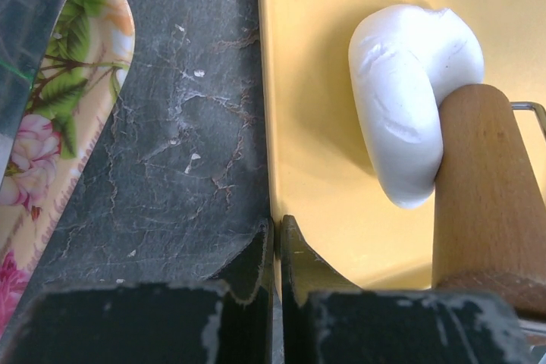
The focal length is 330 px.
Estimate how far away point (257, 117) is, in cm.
13.4
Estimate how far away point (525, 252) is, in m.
0.08
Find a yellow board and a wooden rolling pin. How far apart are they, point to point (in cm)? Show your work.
Yellow board: pixel (371, 238), depth ≈ 18.1 cm
Wooden rolling pin: pixel (497, 252), depth ≈ 7.9 cm
Gap in the image plane ≈ 1.4 cm
Depth gap = 18.1 - 7.9 = 10.2 cm
Distance = sqrt(gap in the image plane^2 + depth gap^2) = sqrt(1.4^2 + 10.2^2) = 10.3 cm
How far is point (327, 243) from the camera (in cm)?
17.0
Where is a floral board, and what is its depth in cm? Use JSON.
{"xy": [90, 49], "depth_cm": 10.2}
